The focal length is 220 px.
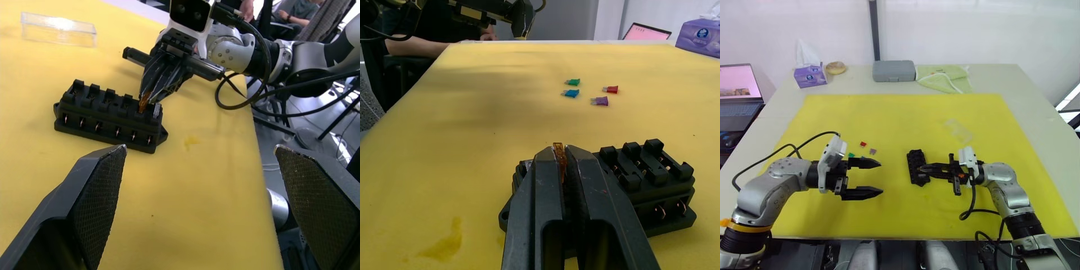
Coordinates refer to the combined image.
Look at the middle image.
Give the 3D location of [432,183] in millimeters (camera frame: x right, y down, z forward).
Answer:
(-67, 32, 138)

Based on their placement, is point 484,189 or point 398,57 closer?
point 484,189

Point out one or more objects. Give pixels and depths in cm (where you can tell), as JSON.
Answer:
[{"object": "orange fuse", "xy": [558, 158]}, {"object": "teal fuse", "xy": [570, 94], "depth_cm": 25.5}]

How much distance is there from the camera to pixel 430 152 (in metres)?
0.17

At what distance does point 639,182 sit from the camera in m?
0.10

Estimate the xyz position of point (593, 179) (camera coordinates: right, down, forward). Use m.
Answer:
(0.017, 0.015, 0.071)

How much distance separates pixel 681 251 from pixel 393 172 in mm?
174

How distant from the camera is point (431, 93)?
0.26 m

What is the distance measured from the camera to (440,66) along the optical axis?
35.0 centimetres

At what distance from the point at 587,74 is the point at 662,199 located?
0.24m

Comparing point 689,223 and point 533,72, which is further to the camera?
point 533,72

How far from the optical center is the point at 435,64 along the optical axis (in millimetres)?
357

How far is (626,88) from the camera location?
0.28m

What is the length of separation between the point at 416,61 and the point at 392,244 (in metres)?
0.98

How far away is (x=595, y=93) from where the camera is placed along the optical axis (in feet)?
0.86

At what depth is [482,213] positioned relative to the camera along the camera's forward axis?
0.394 ft

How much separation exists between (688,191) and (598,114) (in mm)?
118

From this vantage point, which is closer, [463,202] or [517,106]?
[463,202]
